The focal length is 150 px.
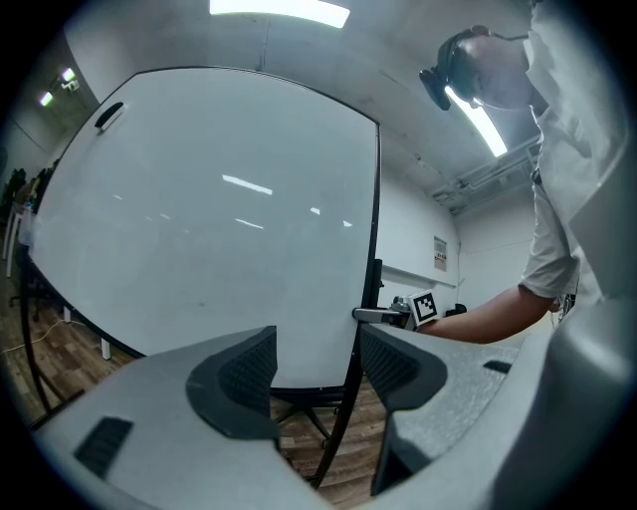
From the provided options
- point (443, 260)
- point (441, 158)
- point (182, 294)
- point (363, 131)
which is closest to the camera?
point (182, 294)

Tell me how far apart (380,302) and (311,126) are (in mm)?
2001

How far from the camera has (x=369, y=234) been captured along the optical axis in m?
0.377

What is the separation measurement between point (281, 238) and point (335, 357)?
28.8 centimetres

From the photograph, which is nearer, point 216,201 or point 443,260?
point 216,201

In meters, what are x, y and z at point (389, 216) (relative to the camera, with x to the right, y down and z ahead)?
(1.007, -0.539, 2.055)

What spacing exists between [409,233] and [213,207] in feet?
8.139

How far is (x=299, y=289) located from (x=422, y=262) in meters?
2.502

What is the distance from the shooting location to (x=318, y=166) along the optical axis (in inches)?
14.03

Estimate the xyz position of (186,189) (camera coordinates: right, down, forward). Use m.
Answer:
(-0.287, -0.136, 0.244)

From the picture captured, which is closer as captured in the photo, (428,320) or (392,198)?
(428,320)

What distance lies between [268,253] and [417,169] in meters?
2.890

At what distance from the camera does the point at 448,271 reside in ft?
7.831

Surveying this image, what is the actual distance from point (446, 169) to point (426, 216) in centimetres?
98.0

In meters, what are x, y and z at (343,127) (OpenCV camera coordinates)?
(0.077, -0.426, 0.415)

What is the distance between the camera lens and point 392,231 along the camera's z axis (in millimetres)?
2026

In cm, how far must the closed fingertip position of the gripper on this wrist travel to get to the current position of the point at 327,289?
20.9

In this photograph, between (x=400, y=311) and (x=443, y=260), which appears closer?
(x=400, y=311)

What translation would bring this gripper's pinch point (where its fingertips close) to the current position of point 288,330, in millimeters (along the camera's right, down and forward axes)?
(-73, 99, 165)

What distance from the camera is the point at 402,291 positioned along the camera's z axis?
2010mm

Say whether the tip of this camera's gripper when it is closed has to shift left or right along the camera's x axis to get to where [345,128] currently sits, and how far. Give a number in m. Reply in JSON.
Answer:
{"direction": "right", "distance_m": 0.076}

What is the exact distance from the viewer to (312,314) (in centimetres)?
29.7

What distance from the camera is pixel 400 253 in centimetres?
201.2

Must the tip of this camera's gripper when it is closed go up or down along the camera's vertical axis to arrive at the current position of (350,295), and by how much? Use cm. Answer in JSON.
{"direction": "down", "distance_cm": 4.3}

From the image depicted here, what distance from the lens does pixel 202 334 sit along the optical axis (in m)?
0.220

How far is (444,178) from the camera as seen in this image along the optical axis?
2.055 metres

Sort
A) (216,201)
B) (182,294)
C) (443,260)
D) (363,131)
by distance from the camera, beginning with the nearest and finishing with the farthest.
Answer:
(182,294) → (216,201) → (363,131) → (443,260)
